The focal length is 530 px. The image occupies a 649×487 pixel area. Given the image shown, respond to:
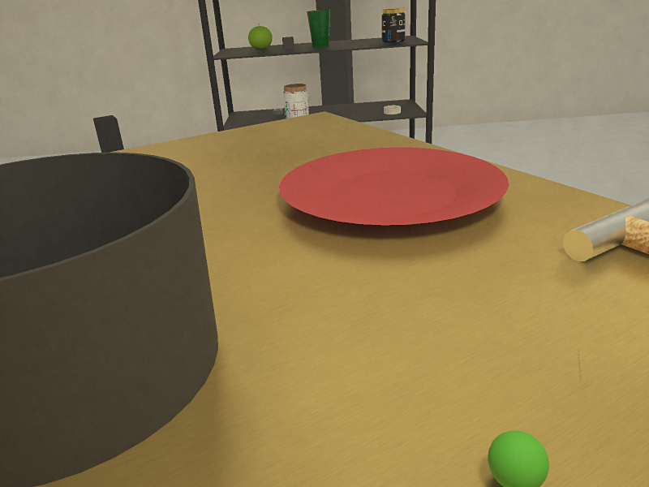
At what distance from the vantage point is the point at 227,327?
379 millimetres

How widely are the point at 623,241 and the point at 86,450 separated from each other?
1.380 ft

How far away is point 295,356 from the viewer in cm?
34.5

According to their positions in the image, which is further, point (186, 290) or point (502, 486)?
point (186, 290)

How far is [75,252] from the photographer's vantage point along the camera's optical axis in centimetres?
41.5

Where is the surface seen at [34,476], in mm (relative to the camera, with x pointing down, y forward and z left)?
(115, 262, 143)

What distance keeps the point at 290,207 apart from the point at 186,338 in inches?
11.63

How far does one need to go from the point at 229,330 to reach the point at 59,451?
137mm

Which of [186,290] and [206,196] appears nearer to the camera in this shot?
[186,290]

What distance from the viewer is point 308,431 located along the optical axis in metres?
0.286

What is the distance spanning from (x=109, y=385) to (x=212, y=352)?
0.083 m

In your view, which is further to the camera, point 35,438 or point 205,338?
point 205,338

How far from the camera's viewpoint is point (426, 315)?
378 millimetres

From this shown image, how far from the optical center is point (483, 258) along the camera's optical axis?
448 millimetres

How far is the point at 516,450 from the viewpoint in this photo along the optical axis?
23.5cm

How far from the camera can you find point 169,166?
35.9cm

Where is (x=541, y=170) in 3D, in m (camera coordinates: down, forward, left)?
(-0.362, 2.624, -1.071)

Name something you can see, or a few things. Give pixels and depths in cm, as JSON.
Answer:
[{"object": "plate", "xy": [393, 186], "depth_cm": 60.5}, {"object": "ball", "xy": [517, 460], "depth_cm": 23.3}]
